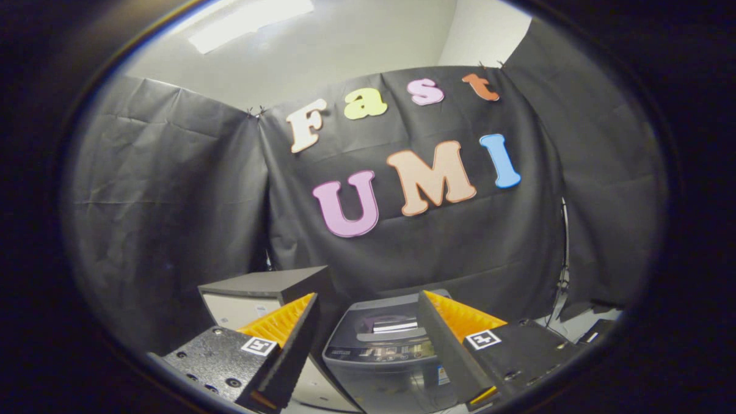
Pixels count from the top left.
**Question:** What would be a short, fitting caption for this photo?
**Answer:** Gripper facing colourful letters on black cloth

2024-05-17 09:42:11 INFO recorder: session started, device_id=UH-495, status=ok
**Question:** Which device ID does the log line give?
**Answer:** UH-495

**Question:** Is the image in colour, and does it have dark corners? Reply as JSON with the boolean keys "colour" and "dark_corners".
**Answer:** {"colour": true, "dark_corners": true}

**Question:** I need to know: is the surface at [234, 91] nearer the camera than the surface at [478, 232] is?
**Answer:** no

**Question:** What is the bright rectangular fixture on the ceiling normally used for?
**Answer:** It is used to light the room.

